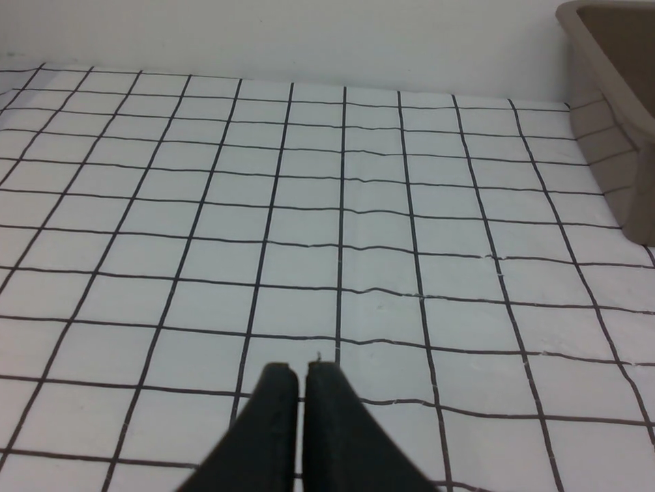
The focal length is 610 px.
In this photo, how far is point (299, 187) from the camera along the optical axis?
1.329 ft

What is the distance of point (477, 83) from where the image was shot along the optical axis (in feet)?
1.687

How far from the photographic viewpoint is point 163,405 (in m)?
0.268

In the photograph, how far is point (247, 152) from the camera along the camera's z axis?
435mm

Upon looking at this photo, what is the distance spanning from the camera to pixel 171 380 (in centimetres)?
27.8

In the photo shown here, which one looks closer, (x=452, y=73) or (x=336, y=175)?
(x=336, y=175)

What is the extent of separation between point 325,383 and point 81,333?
22.9cm

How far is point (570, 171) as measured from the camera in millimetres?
438

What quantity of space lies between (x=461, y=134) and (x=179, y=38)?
24.1 cm

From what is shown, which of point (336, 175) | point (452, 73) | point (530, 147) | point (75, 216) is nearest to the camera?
point (75, 216)

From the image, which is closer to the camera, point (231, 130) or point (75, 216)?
point (75, 216)

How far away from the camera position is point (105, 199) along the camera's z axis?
0.382 meters

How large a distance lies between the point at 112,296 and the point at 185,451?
103 mm

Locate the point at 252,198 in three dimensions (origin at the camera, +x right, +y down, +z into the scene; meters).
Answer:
(-0.048, -0.031, 0.393)

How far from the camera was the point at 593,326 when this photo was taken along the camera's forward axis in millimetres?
323

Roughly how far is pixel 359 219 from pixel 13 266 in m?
0.200

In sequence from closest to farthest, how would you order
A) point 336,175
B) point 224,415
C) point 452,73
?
point 224,415 < point 336,175 < point 452,73

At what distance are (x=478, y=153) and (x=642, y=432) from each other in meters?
0.232

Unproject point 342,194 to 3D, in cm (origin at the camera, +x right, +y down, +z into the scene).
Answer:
(0.9, -3.4, 40.2)

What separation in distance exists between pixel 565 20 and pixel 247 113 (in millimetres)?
235

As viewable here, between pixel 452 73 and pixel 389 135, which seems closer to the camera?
pixel 389 135

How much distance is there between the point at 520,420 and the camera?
27.4 centimetres

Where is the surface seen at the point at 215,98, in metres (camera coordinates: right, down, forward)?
(-0.090, -0.119, 0.495)
